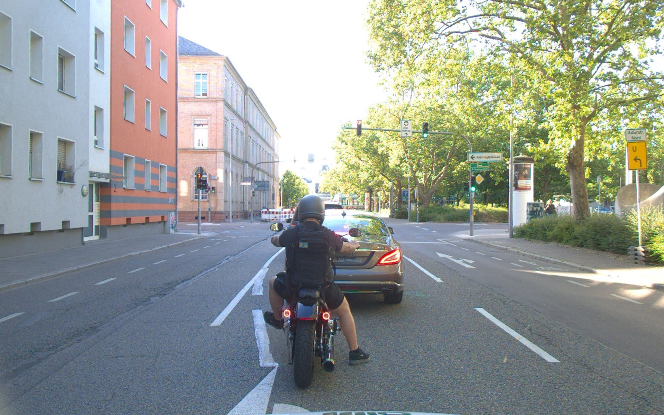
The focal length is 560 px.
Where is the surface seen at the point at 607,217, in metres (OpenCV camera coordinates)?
(8.87, 0.41, 18.33)

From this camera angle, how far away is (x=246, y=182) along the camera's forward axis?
199ft

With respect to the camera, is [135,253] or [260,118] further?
[260,118]

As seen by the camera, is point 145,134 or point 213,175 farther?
point 213,175

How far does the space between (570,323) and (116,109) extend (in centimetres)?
1955

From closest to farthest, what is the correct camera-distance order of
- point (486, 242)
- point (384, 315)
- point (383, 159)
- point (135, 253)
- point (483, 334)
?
point (483, 334) → point (384, 315) → point (135, 253) → point (486, 242) → point (383, 159)

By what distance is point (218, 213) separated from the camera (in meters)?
48.0

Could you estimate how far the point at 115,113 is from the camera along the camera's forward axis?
72.7 ft

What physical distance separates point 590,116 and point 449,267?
1087 centimetres

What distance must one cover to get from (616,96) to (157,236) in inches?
851

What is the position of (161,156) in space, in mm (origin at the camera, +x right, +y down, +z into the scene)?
(-8952, -2297, 28368)

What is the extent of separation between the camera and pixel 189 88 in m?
48.1

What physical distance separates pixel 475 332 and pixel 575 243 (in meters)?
14.9

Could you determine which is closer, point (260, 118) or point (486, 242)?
point (486, 242)

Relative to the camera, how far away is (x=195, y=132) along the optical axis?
159 ft

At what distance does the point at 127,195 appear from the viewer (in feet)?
77.3

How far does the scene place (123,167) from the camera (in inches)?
912

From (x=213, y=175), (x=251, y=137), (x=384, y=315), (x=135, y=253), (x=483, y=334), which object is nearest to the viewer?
(x=483, y=334)

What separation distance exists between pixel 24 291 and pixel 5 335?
12.7 ft

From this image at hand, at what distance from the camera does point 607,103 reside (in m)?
20.9

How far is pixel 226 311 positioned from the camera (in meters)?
8.24

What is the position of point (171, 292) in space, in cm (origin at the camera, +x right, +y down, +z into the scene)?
(-307, 156, 1030)

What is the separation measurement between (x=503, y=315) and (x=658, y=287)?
17.8ft
